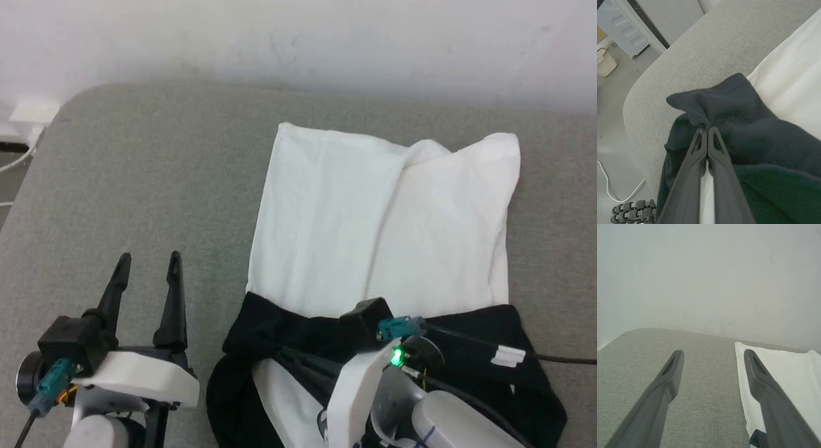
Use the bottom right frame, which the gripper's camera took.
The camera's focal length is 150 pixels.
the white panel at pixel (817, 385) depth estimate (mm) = 296
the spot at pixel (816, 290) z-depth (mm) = 491
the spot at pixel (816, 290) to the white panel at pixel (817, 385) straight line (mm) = 354
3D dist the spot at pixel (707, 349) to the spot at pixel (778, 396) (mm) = 325
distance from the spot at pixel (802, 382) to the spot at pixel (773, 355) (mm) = 99
